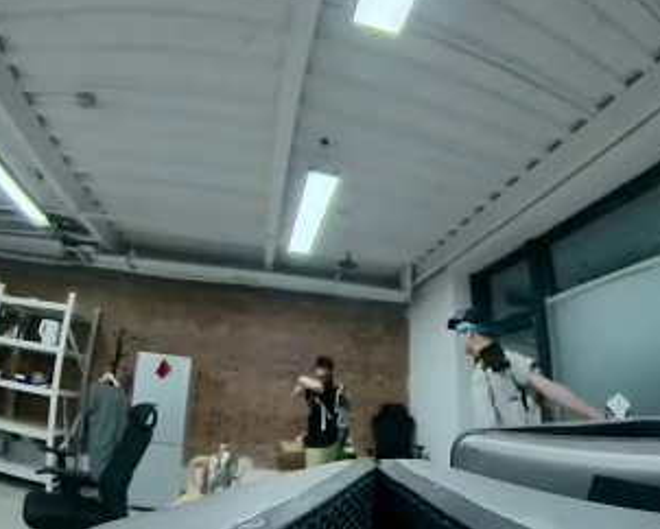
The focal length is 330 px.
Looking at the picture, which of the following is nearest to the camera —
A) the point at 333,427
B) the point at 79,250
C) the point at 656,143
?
the point at 656,143

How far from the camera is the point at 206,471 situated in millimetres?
1145

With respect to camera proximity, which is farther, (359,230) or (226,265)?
(226,265)

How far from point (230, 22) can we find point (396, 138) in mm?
1225

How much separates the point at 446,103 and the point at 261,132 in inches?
47.76

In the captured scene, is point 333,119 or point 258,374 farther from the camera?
point 258,374

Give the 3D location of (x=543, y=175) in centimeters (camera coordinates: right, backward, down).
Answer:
(152.9, -209.7, -68.2)

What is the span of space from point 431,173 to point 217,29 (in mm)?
1730

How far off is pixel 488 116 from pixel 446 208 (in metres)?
1.100

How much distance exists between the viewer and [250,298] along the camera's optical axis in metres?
3.979

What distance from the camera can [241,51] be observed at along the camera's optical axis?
1.624 m

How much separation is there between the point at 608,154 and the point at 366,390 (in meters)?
3.435

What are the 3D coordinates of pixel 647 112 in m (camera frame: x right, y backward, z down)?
(1.713, -1.275, -0.907)

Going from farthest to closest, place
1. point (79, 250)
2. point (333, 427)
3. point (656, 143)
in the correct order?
point (79, 250) > point (333, 427) > point (656, 143)

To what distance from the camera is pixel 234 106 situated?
6.515ft

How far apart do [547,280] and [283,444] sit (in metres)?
2.975

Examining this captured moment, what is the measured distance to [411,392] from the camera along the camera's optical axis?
3.795m

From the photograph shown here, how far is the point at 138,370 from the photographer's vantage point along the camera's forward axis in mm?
2846

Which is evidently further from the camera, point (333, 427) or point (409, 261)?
point (409, 261)

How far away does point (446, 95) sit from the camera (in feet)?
5.804

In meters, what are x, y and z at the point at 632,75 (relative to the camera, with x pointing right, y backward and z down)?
(1.665, -1.306, -1.144)

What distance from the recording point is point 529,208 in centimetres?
226.3

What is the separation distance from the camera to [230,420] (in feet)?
11.129
